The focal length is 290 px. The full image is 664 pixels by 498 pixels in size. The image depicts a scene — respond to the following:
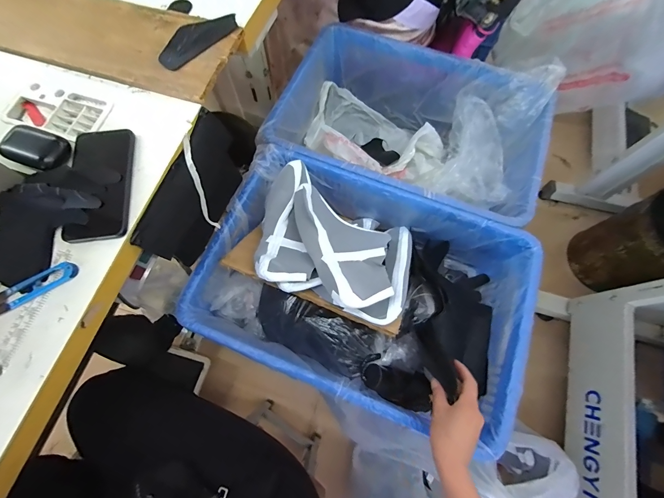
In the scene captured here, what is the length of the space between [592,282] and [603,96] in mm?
716

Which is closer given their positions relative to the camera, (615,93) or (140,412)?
(140,412)

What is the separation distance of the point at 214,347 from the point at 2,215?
29.32 inches

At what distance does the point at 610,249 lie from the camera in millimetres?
1006

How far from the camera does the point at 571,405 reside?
853 millimetres

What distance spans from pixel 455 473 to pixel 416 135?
0.763m

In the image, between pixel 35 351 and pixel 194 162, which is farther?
pixel 194 162

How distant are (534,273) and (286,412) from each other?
0.821 metres

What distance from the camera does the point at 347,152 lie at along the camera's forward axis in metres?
0.783

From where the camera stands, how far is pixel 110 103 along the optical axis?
0.446m

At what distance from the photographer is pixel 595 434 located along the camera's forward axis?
751mm

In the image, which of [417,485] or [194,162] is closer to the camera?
[194,162]

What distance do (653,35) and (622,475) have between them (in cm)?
126.7

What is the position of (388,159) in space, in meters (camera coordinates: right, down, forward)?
(0.176, -0.282, 0.919)

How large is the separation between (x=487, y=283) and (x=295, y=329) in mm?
469

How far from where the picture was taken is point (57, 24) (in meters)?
0.495

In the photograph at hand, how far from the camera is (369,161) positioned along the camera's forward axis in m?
0.797

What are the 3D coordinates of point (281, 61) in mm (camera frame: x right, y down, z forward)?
(-179, -666, 1042)

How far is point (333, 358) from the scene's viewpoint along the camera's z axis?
551 millimetres

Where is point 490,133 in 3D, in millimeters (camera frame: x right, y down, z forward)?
(390, -283, 721)

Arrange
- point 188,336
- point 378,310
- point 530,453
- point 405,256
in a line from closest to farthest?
point 378,310
point 405,256
point 530,453
point 188,336

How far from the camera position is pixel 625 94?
1.079 metres

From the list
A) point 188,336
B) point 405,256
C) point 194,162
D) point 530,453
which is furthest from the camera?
point 188,336
